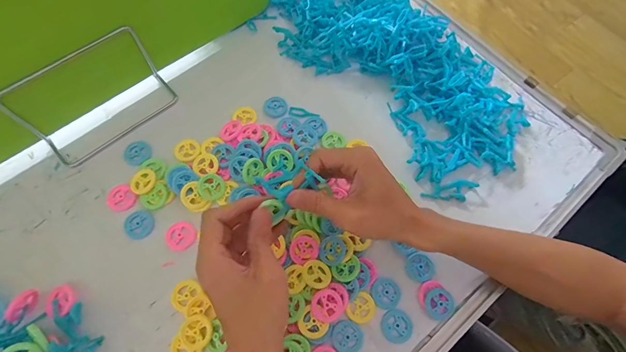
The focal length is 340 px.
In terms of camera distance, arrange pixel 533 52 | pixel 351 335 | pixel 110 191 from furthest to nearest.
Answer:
1. pixel 533 52
2. pixel 110 191
3. pixel 351 335

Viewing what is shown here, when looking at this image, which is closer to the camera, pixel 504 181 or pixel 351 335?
pixel 351 335

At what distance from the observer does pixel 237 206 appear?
0.881ft

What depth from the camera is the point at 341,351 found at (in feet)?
1.05

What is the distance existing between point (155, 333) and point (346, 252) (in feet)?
0.66

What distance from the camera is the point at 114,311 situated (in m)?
0.33

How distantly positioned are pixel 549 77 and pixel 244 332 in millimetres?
1334

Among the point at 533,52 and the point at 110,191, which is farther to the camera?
the point at 533,52

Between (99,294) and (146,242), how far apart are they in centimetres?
6.3

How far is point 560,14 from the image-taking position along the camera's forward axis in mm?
1224

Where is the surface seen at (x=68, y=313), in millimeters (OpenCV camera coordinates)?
(-230, 129, 315)

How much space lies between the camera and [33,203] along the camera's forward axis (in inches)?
14.50

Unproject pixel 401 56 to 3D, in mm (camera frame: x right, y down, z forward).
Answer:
(108, -146, 409)

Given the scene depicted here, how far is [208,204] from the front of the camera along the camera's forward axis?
0.37 metres

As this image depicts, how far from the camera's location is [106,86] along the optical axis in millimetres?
416

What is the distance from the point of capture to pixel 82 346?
0.978 ft

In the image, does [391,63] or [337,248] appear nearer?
[337,248]

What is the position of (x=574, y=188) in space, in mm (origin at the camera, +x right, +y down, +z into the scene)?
(310, 15, 399)

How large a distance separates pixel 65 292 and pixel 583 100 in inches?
53.94

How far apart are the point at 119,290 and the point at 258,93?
307mm

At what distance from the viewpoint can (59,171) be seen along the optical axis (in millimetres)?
383

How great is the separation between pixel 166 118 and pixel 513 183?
1.437 feet

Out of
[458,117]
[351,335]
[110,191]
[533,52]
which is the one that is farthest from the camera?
[533,52]
